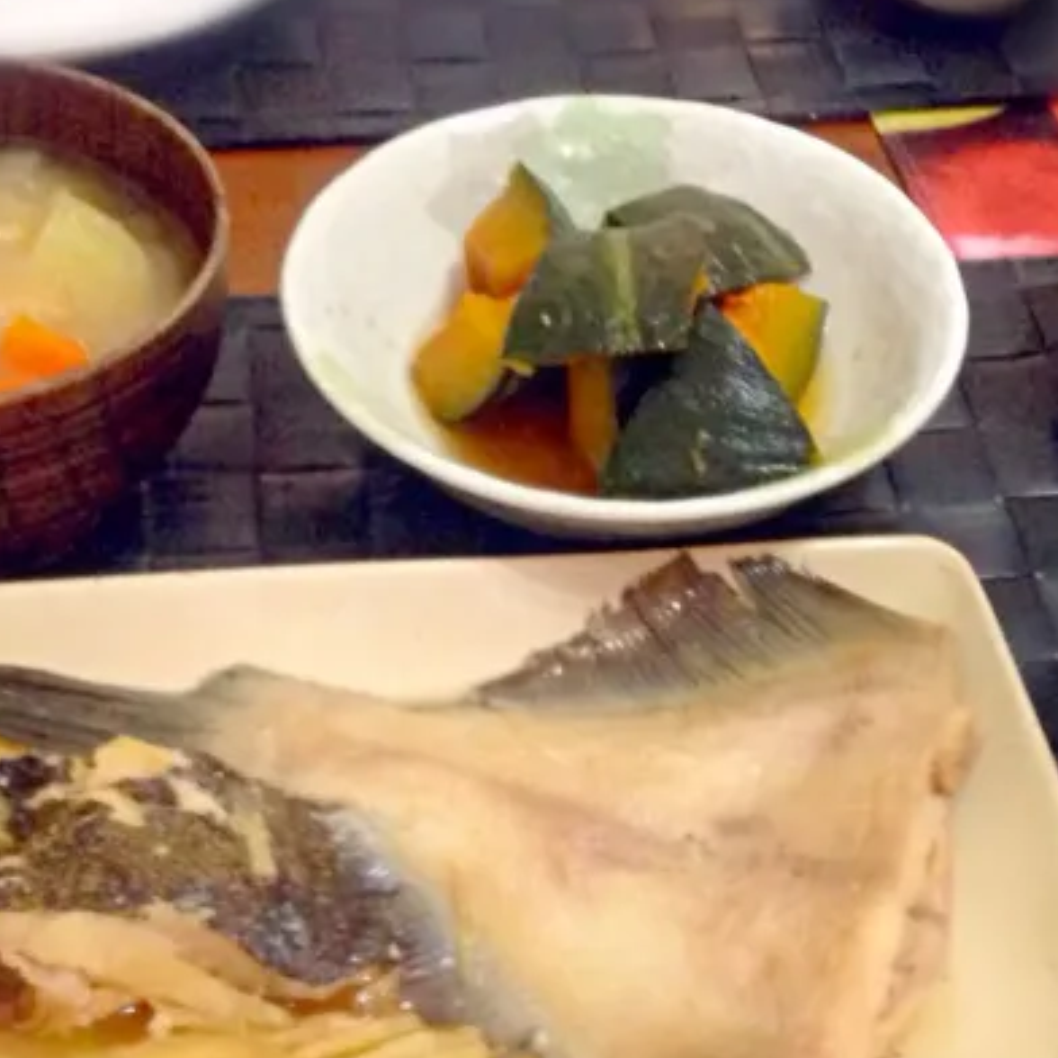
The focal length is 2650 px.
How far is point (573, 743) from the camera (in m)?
0.418
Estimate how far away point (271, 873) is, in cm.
38.3
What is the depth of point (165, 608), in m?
0.437
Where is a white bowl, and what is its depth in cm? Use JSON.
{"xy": [619, 157], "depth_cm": 49.8}
